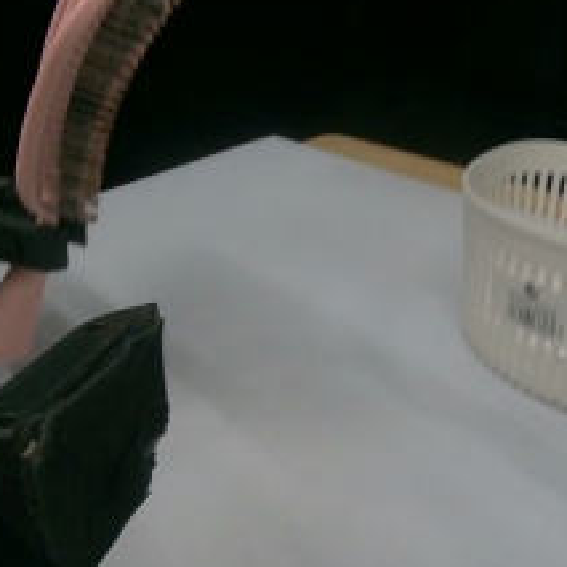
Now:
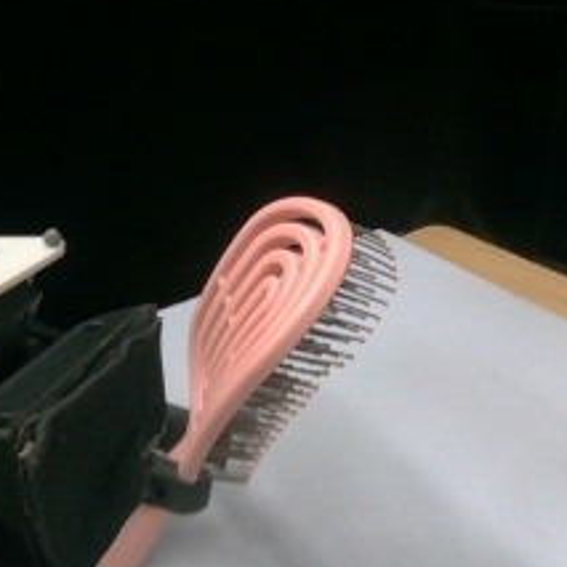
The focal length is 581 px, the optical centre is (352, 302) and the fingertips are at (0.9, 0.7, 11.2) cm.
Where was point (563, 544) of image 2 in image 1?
[407, 326]
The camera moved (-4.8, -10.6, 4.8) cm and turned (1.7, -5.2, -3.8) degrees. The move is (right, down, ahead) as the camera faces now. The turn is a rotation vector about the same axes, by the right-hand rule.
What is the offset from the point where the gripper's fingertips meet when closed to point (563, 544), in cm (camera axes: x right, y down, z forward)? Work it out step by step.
Same point in image 1: (407, 326)
Lens distortion: small
Without the rotation = (407, 326) rotated by (-1.7, 5.2, 3.8) degrees = (459, 349)
Disparity in y = 349 - 544 = -195 px
Pixels from centre = 349 - 302 = 47 px
Depth = (focal length * move down - pixels from centre * move ahead) / disparity = (581 * (-10.6) - 47 * 4.8) / (-195) = (-6158.6 - 225.6) / (-195) = -6384.2 / (-195) = 32.7 cm
Right of the camera ~ 12.0 cm
Down from the camera ~ 13.8 cm
Offset = (right, down, depth) - fingertips = (12.0, 13.8, 32.7) - (0.9, 0.7, 11.2) = (11.1, 13.1, 21.5) cm
If I closed now, would that point be between the fingertips? no
